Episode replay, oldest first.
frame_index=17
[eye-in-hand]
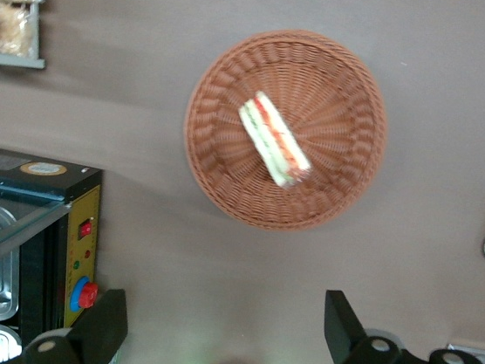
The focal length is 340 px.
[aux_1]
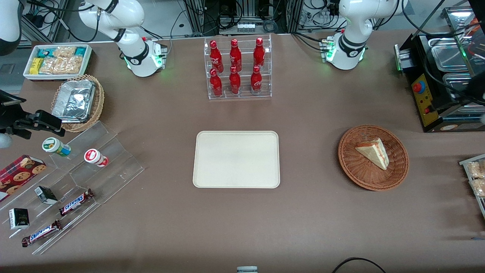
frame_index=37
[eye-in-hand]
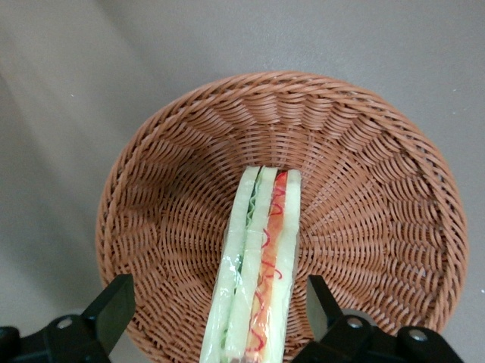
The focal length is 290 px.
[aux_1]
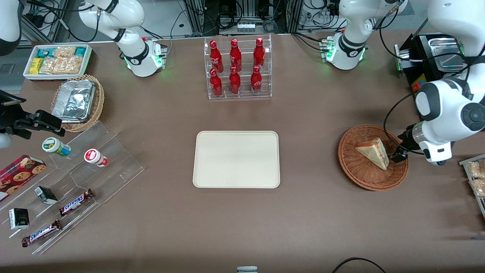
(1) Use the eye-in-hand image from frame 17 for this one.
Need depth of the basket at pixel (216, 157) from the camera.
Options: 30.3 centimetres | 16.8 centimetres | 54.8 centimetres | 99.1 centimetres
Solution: 54.8 centimetres
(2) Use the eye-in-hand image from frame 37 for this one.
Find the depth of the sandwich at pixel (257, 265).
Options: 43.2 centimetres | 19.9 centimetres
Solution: 19.9 centimetres
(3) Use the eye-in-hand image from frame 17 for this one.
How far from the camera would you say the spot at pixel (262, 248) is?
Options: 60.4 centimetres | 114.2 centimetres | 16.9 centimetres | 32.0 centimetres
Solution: 60.4 centimetres
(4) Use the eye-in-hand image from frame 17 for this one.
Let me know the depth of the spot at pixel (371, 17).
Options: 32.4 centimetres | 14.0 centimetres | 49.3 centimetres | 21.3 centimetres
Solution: 49.3 centimetres
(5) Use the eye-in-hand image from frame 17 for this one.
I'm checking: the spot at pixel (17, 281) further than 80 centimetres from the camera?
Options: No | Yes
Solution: No
